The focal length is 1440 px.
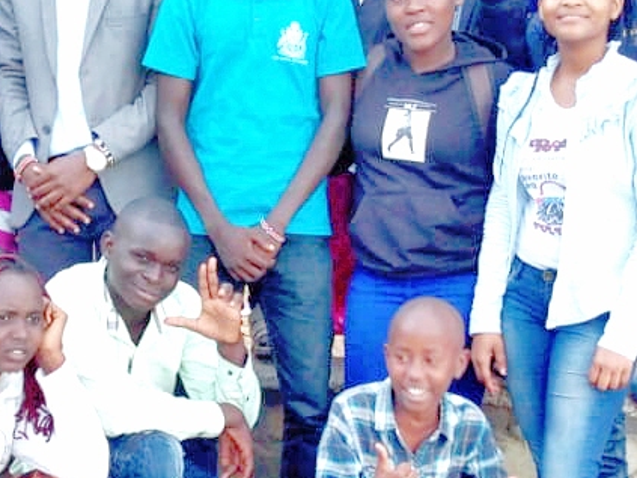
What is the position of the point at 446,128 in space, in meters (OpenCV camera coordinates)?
(0.34, -0.29, 3.86)

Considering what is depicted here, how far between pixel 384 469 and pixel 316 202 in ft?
2.91

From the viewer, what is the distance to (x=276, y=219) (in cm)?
392

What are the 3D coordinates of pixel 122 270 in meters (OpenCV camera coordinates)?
(-0.50, 0.08, 3.63)

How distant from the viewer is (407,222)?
3864 millimetres

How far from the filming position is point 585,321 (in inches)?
139

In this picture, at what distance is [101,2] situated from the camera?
4077 mm

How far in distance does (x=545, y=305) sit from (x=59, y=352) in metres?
1.22

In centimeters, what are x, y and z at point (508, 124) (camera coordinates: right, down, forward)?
(48, -29, 375)

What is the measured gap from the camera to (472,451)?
143 inches

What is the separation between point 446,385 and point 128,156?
1162 mm

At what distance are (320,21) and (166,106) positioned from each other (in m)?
0.49

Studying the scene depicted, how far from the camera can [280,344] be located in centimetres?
406

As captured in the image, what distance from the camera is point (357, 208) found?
3947mm

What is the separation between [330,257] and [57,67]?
94 centimetres

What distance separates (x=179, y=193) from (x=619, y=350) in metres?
1.34

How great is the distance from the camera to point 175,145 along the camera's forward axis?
3971mm

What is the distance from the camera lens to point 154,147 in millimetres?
4139

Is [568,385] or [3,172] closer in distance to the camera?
[568,385]
